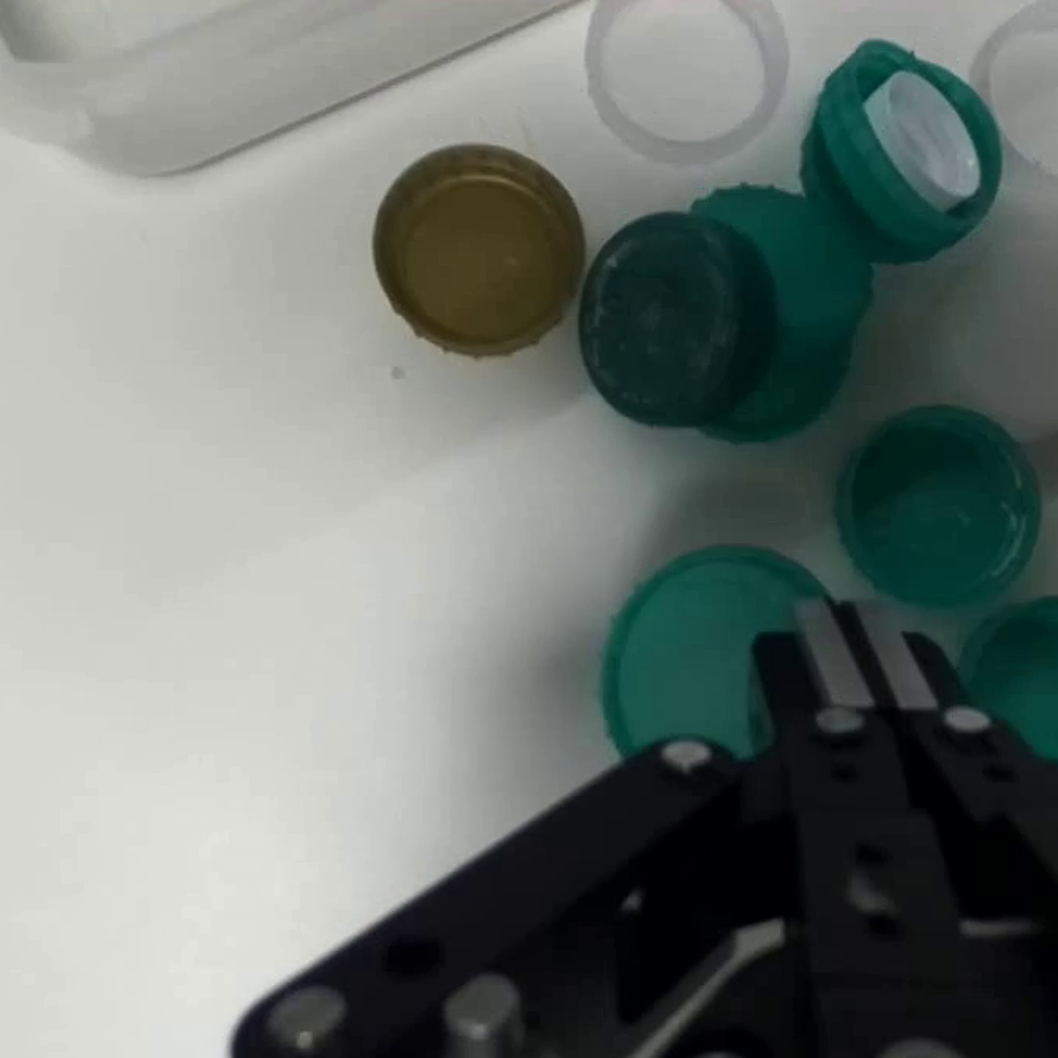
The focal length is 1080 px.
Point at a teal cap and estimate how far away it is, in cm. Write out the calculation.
Position in the image: (938, 487)
Edges: (836, 506), (1041, 506)
Size in the image = 1041 - 836 = 205 px
Real size ~ 4.2 cm
Distance from the camera = focal length * real size / size in the image = 1080 * 4.2 / 205 = 22.1 cm
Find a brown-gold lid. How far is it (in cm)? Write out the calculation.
Position in the image: (474, 226)
Edges: (382, 201), (572, 295)
Size in the image = sqrt((572 - 382)**2 + (295 - 201)**2) = 212 px
Real size ~ 4.0 cm
Distance from the camera = focal length * real size / size in the image = 1080 * 4.0 / 212 = 20.4 cm
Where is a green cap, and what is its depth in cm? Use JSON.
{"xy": [1057, 664], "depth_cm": 22.1}
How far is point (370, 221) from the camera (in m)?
0.217
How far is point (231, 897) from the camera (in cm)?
20.6
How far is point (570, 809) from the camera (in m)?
0.113
